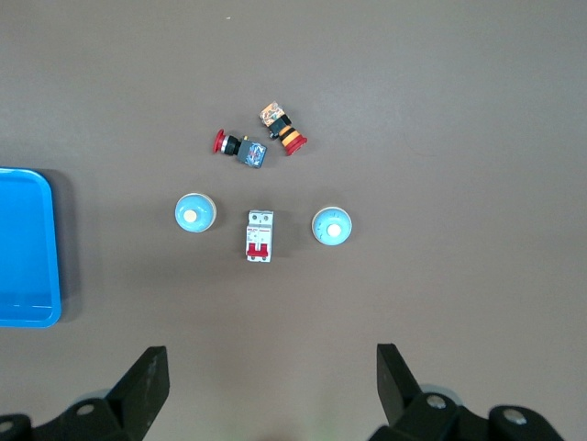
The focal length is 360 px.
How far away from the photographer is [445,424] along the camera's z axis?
94 millimetres

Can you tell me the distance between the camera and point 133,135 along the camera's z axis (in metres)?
0.556

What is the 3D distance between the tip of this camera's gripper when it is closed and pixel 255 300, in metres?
0.458

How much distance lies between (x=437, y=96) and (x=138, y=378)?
22.19 inches

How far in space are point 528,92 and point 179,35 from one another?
0.543 meters

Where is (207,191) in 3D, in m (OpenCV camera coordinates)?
(-0.142, -0.049, 0.575)

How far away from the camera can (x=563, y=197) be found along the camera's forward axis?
1.900 feet

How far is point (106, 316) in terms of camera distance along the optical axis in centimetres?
61.7

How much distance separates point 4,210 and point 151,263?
0.823 feet

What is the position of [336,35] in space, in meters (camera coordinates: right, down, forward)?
(0.061, -0.280, 0.529)

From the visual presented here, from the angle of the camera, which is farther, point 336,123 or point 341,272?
point 341,272

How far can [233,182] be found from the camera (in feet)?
1.876

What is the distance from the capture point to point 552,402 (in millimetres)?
655

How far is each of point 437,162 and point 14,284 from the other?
737 mm

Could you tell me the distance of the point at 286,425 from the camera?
662 millimetres

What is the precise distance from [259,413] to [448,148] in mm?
575

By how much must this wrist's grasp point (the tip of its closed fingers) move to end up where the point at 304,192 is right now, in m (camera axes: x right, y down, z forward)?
(0.024, -0.107, 0.413)

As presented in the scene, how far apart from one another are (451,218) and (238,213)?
1.152 ft

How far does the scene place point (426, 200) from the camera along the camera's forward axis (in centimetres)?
58.0

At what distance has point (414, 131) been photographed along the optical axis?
0.558 metres

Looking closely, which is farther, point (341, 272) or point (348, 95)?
point (341, 272)

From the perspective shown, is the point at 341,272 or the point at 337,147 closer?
the point at 337,147

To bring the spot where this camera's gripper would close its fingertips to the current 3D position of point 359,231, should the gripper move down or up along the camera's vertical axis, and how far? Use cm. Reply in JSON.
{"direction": "up", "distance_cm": 4.3}

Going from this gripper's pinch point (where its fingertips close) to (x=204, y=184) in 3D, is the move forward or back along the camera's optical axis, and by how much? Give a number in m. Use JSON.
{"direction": "forward", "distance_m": 0.408}

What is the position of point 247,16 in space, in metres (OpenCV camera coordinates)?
(-0.072, -0.304, 0.524)
